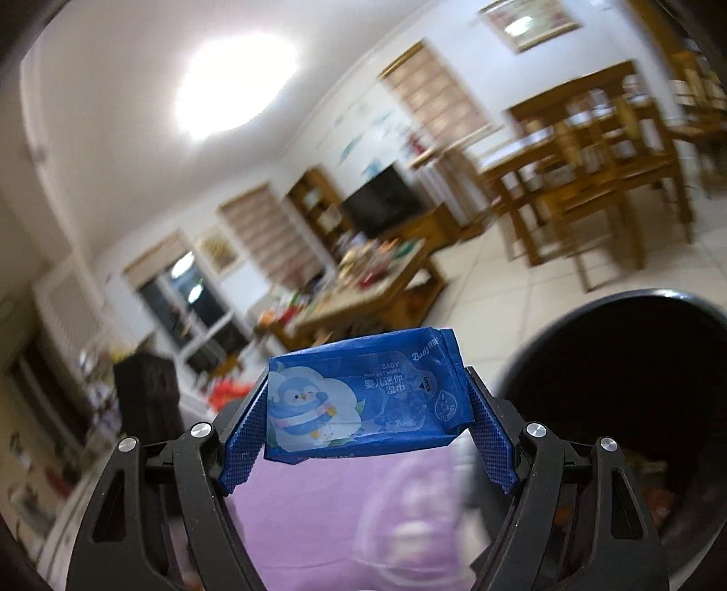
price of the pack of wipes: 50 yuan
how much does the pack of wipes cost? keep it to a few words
50 yuan
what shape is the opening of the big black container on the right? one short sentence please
its opening is round.
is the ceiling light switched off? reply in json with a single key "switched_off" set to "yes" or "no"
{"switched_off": "no"}
The spot at (380, 122) further away than the spot @ (317, 513)?
Yep.
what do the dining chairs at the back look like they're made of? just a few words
brown wood
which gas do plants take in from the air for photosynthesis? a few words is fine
carbon dioxide
Depth of the spot at (354, 327) from the viewer in meters?
2.55 meters.
